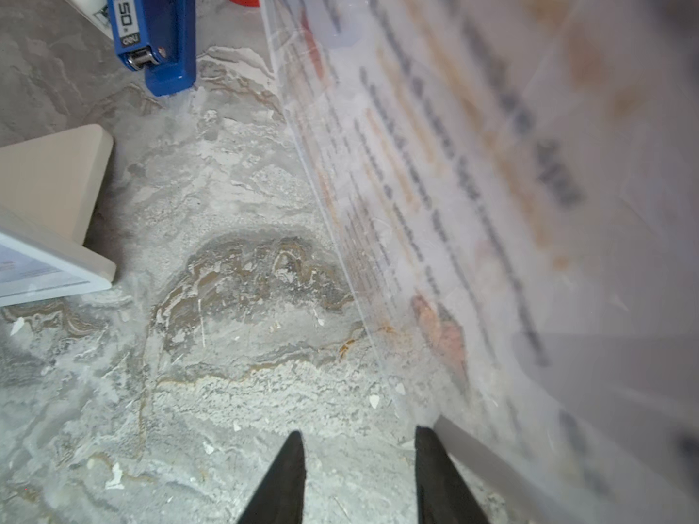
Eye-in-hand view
How should the TCP move vertically in its camera image, up or down, to point straight at the blue stapler @ (151, 5)?
Answer: up
teleop check: sideways distance from claw to the blue stapler @ (151, 5), in inches? No need to be exact. Write numbers in words.
Answer: five inches to the left
How far should I advance the hand so its fingertips are level with the blue stapler @ (151, 5), in inches? No need to be exact. Write numbers in words.
Answer: seven inches
